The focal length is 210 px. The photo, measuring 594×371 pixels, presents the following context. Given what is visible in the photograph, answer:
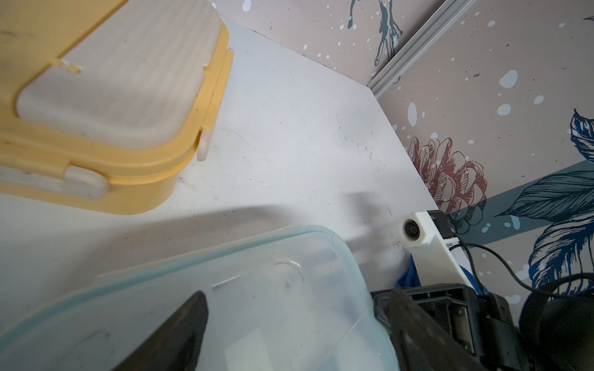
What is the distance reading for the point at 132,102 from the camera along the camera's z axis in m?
0.108

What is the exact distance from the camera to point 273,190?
0.804 ft

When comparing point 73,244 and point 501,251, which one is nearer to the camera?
point 73,244

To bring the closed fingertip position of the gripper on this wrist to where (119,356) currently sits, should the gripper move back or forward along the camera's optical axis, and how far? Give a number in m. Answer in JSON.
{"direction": "forward", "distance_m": 0.027}

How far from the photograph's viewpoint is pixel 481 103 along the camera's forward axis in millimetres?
497

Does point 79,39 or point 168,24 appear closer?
point 79,39

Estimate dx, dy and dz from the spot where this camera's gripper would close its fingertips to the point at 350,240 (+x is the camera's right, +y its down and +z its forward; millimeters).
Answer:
(73, 23, 184)

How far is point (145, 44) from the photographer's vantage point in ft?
0.429

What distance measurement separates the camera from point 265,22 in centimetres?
44.5

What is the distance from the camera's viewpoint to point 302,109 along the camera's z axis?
36.7 cm

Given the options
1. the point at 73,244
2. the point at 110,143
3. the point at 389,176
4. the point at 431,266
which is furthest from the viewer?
the point at 389,176

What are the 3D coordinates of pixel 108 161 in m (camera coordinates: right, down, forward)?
(-0.088, -0.009, 0.098)

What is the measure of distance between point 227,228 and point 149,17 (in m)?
0.161

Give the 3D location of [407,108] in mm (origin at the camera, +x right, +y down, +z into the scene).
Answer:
(339, -207, 633)

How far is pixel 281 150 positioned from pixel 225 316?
0.620ft

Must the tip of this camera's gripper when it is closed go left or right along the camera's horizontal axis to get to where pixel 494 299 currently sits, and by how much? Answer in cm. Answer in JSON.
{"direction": "right", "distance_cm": 15.8}

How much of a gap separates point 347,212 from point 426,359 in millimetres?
235

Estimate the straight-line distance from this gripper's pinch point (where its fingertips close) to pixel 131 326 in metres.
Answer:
0.114

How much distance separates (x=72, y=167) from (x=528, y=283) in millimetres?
725

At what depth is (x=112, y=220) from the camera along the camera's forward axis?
150 mm

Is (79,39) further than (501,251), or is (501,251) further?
(501,251)

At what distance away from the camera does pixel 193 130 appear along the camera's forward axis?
0.134 m

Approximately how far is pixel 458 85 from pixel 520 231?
34.9 cm

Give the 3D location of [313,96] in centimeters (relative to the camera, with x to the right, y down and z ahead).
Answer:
(3.6, -15.8, 41.5)

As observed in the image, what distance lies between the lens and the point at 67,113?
0.089m

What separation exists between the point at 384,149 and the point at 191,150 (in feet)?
1.483

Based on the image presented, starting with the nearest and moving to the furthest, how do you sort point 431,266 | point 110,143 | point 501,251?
1. point 110,143
2. point 431,266
3. point 501,251
